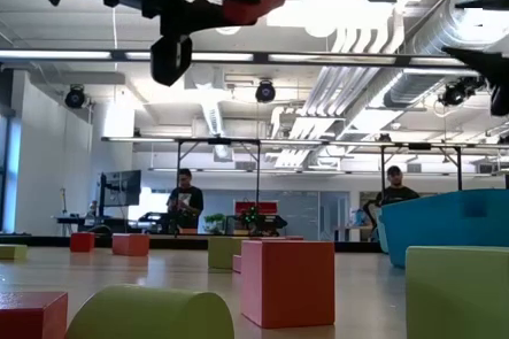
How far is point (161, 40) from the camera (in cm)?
39.8
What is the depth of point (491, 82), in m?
0.45
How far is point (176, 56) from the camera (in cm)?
40.8
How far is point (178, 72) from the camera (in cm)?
41.8
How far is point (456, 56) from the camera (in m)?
0.47
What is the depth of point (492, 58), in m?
0.46
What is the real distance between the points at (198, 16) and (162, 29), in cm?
4.2
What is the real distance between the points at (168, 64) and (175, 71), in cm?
3.1
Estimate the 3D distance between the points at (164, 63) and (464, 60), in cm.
36.1
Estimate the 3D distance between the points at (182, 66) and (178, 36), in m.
0.07
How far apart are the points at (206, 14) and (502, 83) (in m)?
0.37
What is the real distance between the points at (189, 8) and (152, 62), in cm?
7.0
